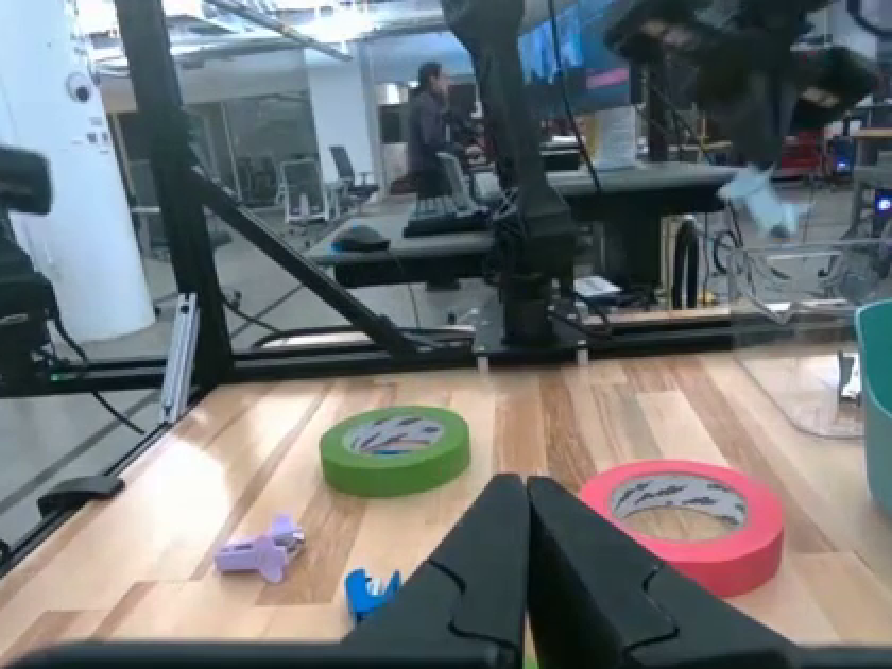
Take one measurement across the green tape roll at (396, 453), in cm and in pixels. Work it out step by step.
Actual span ≈ 11.3 cm
Edge pixels: (321, 459), (469, 444)
Span in pixels = √((469 − 321)² + (459 − 444)²) = 149 px
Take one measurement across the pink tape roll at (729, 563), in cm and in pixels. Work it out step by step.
Actual span ≈ 11.6 cm
Edge pixels: (626, 465), (778, 566)
Span in pixels = √((778 − 626)² + (566 − 465)²) = 182 px
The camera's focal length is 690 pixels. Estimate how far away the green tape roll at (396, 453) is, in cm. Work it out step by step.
Depth = focal length × actual span ÷ span in pixels = 690 × 11.3 ÷ 149 = 52.3 cm
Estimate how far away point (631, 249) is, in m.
1.18
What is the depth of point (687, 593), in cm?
6.7
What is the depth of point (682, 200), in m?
1.13
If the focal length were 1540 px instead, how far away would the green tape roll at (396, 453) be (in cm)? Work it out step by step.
Depth = focal length × actual span ÷ span in pixels = 1540 × 11.3 ÷ 149 = 116.8 cm
